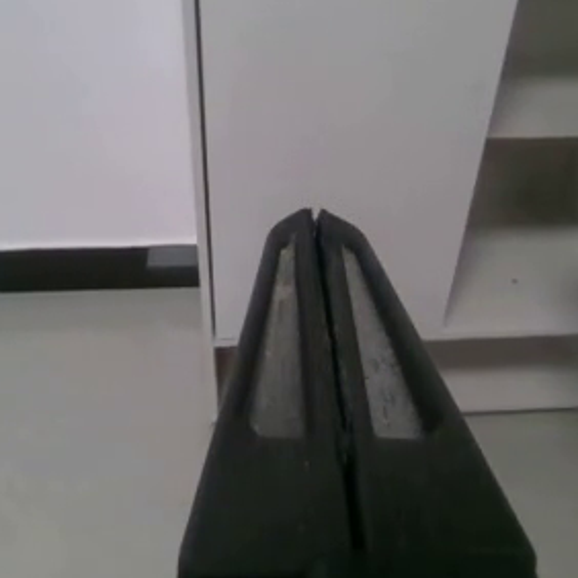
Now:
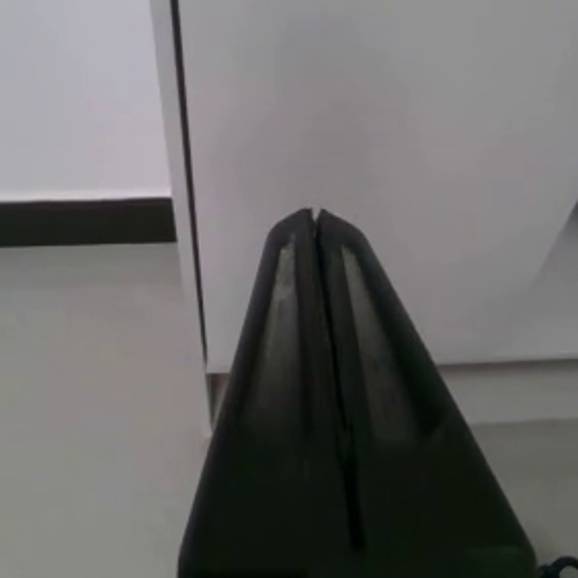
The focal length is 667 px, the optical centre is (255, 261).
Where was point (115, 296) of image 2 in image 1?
[139, 324]
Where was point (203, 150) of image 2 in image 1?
[220, 145]
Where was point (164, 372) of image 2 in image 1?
[180, 378]
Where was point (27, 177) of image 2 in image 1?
[73, 227]
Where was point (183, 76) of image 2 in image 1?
[209, 93]
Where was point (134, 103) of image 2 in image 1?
[160, 165]
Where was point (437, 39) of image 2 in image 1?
[362, 68]
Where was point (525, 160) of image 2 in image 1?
[431, 154]
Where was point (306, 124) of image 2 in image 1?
[285, 126]
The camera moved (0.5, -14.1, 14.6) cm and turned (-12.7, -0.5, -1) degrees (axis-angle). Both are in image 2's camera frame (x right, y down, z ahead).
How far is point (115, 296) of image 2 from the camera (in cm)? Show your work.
Same point in image 1: (139, 324)
Lens distortion: small
Without the rotation = (139, 324) rotated by (12.7, 0.5, 1) degrees = (145, 174)
Parallax in y = 174 - 296 = -122 px
Pixels from centre = 174 - 261 = -87 px
Depth = (focal length × move down - pixels from centre × move ahead) / parallax = (667 × (-14.1) - (-87) × 14.6) / (-122) = (-9404.7 - (-1270.2)) / (-122) = -8134.5 / (-122) = 66.7 cm
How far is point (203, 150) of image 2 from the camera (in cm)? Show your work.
Same point in image 1: (220, 145)
Lens distortion: small
Without the rotation = (220, 145) rotated by (12.7, 0.5, 1) degrees = (227, -17)
Parallax in y = -17 - 150 = -167 px
Pixels from centre = -17 - 261 = -278 px
Depth = (focal length × move down - pixels from centre × move ahead) / parallax = (667 × (-14.1) - (-278) × 14.6) / (-167) = (-9404.7 - (-4058.8)) / (-167) = -5345.9 / (-167) = 32.0 cm
